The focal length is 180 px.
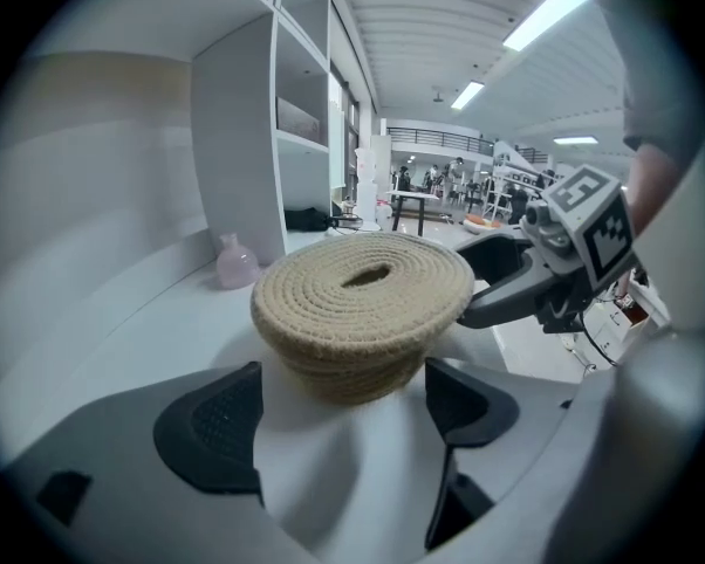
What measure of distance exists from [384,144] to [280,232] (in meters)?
4.079

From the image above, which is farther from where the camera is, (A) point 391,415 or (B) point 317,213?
(B) point 317,213

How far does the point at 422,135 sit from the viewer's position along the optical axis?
141.74 inches

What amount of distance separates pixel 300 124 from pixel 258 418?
479 millimetres

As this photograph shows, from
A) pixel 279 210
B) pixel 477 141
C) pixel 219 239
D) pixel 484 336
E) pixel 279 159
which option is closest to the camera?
pixel 484 336

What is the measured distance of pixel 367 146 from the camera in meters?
3.265

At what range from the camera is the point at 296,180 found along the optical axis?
0.493 m

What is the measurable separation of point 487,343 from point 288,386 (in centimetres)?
22.8

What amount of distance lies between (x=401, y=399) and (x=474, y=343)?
4.65 inches

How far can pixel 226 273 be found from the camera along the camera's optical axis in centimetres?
26.4

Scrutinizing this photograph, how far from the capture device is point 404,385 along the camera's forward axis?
0.470 feet

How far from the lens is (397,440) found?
104 mm

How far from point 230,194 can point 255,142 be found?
119 mm

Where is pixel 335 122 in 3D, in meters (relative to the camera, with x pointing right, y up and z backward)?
(-0.235, 2.372, -2.063)

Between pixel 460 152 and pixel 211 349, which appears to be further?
pixel 460 152

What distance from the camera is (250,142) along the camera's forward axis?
0.227m

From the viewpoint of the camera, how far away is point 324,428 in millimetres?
111

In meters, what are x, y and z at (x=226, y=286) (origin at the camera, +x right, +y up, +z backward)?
(-0.221, -0.007, -0.269)

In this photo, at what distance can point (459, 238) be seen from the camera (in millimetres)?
3238

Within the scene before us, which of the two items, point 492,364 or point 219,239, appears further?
point 219,239

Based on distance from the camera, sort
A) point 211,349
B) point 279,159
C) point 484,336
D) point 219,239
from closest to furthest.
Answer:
point 211,349 → point 484,336 → point 219,239 → point 279,159

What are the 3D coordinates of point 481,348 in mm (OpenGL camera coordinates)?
(153, -78, -175)

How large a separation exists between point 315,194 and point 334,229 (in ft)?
0.417
